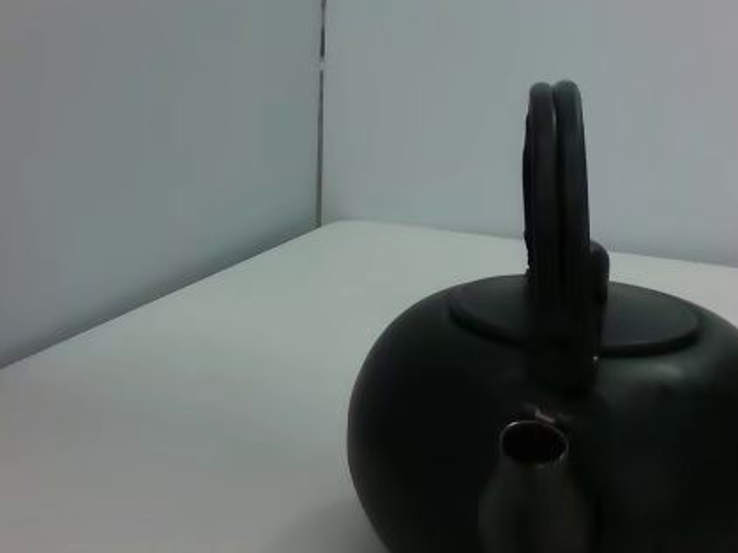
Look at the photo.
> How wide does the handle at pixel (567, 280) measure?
18 mm
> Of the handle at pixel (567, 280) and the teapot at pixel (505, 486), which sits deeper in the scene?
the handle
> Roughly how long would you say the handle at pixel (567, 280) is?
86 mm
